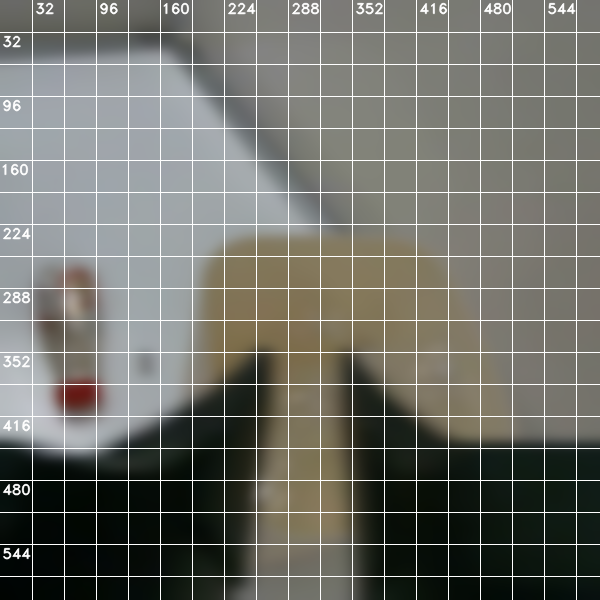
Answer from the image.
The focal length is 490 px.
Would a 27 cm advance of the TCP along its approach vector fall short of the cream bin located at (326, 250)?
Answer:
No.
